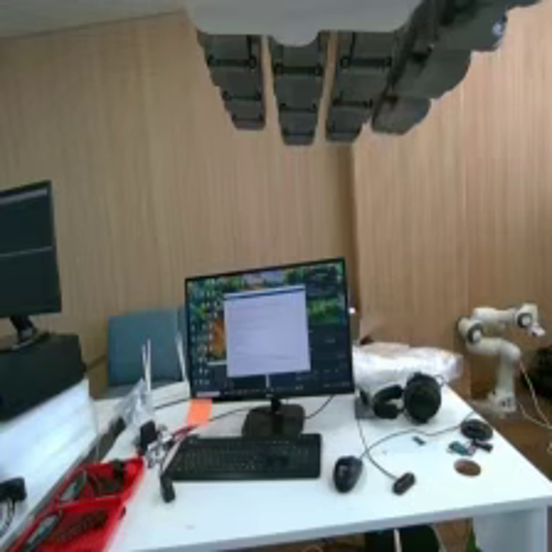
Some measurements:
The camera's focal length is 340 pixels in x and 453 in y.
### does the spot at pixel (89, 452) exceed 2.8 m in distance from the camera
no

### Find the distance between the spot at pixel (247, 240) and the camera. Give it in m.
2.68 m

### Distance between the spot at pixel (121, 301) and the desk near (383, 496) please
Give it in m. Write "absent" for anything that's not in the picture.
2.44 m

